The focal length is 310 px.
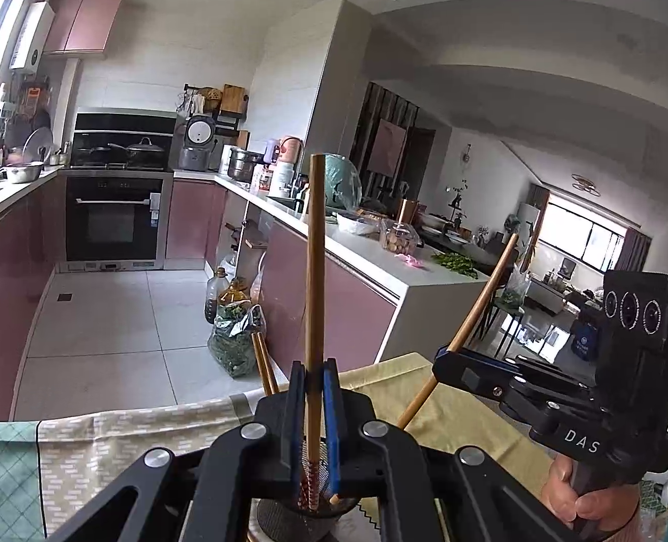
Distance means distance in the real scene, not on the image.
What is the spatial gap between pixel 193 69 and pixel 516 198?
6284mm

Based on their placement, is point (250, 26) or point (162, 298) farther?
point (250, 26)

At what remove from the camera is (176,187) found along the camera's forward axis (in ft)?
6.755

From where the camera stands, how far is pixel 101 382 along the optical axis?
1.072 m

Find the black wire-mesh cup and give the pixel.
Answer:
(298, 525)

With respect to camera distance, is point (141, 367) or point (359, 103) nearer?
point (141, 367)

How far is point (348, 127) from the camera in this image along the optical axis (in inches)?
130.61

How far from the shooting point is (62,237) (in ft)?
5.296

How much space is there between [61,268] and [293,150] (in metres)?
1.912

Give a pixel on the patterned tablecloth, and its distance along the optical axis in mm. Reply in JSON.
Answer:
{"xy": [105, 449], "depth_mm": 241}

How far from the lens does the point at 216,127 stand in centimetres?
246.5

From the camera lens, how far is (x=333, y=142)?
191.8 centimetres

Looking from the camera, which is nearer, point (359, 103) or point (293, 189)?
point (293, 189)

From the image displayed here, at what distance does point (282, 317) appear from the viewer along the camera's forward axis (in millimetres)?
1403

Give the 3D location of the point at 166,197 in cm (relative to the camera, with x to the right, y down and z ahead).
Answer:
(-122.9, -56.7, 203.9)

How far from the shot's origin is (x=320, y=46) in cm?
166.0

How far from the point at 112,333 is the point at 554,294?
204.04 inches

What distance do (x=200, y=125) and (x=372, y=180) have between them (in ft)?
7.317

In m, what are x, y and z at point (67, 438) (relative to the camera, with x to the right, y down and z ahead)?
(-0.307, 0.192, 0.224)
